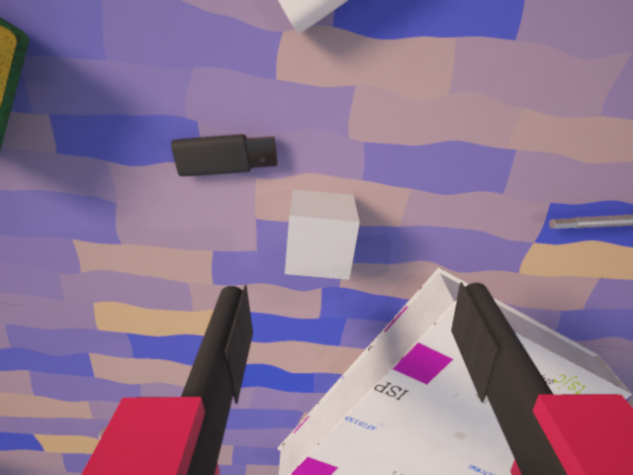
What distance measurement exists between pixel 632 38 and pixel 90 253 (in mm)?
252

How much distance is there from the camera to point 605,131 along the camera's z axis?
162 millimetres

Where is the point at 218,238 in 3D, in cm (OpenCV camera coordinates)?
(-4.8, 0.1, 18.7)

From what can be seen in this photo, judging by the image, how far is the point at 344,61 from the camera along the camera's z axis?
0.149 metres

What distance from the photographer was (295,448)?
0.247 metres

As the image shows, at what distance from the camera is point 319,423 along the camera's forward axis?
0.234m

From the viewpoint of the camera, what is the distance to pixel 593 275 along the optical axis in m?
0.198

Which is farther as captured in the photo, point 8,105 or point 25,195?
point 25,195

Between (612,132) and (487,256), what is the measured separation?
2.91 inches

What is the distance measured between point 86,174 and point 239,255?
0.077 meters

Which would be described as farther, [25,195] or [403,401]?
[403,401]

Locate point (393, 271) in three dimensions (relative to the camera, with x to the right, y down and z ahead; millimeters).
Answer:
(39, 18, 196)

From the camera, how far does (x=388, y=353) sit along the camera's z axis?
202mm

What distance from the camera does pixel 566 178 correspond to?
172 mm

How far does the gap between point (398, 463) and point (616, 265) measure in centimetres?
16.3

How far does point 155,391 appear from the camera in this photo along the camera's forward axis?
23.9 cm

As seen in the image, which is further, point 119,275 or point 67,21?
point 119,275
